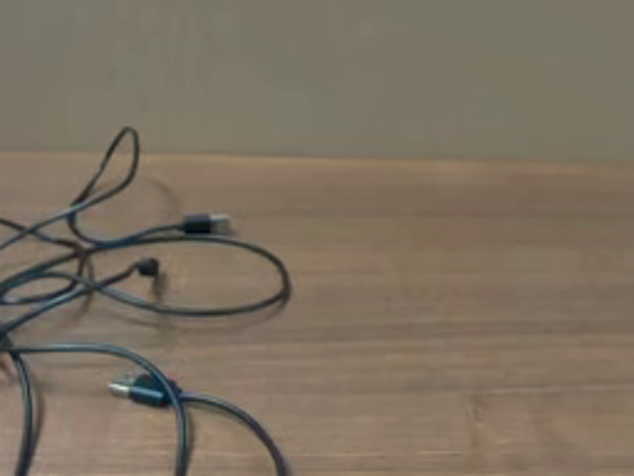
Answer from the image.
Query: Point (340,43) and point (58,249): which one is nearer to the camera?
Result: point (58,249)
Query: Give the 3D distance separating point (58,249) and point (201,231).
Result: roughly 8.5 cm
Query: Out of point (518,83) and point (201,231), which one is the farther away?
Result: point (518,83)
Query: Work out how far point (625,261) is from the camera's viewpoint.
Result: roughly 48.8 cm
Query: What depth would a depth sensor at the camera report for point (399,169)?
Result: roughly 60.6 cm
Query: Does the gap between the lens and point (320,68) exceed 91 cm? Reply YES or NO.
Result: NO
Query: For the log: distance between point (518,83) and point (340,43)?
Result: roughly 13.7 cm
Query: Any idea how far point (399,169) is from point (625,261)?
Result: roughly 18.7 cm
